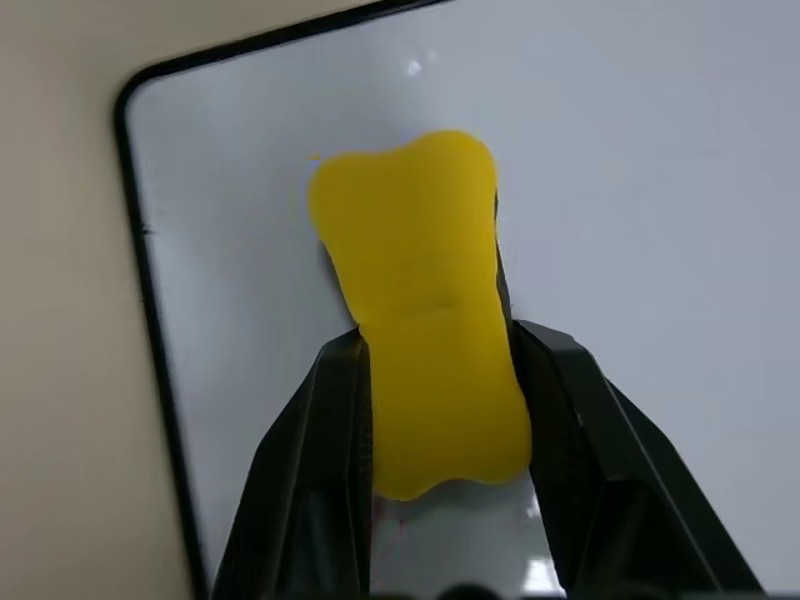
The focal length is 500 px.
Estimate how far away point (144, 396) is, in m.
0.11
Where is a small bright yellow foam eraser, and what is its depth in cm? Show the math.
Position in the image: (420, 320)
Edge pixels: (394, 149), (460, 478)
Size in pixels = sqrt((460 - 394)^2 + (478 - 149)^2) = 336 px
Physical size ≈ 6.0 cm
Depth = focal length * physical size / size in pixels = 500 * 6.0 / 336 = 8.9 cm
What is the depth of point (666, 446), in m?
0.07
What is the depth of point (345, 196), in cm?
9.3
